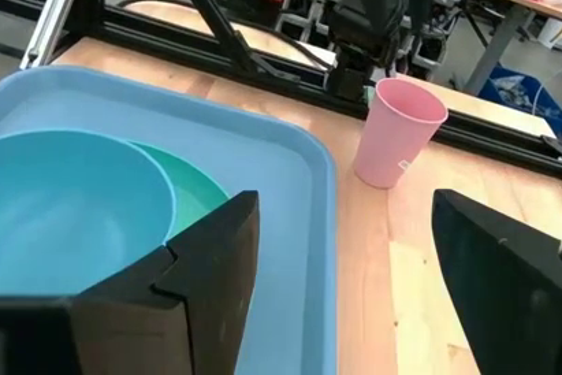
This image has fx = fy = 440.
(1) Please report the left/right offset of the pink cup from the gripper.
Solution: right by 3.5 inches
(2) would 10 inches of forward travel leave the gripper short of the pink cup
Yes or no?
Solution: yes
